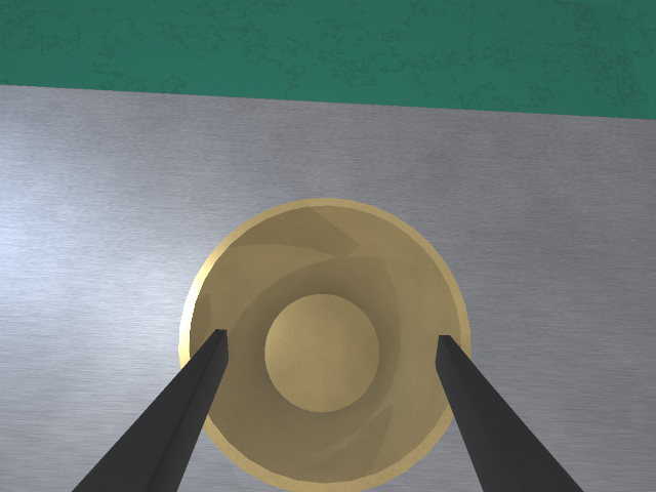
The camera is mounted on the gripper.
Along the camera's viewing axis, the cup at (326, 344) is 19.3 cm out.
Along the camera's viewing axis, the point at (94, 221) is 21.6 cm out.
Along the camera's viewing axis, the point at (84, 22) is 140.4 cm out.
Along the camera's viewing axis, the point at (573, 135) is 24.5 cm out.
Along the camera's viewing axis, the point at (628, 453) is 18.5 cm out.
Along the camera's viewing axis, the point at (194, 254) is 21.1 cm out.
